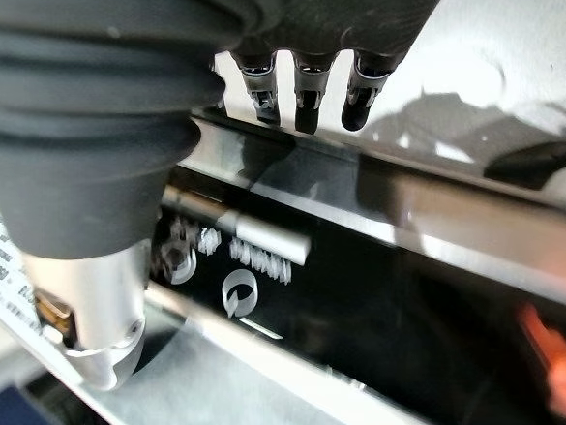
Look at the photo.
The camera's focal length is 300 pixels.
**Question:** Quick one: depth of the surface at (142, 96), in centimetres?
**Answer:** 4.6 cm

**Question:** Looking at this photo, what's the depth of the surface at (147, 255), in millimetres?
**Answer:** 82 mm

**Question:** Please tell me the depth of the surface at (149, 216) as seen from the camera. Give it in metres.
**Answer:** 0.068 m

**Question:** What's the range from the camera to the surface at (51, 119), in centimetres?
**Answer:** 4.3 cm

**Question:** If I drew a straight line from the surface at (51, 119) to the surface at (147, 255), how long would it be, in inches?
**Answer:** 1.8 in

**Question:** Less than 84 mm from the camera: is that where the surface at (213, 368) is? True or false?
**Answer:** False

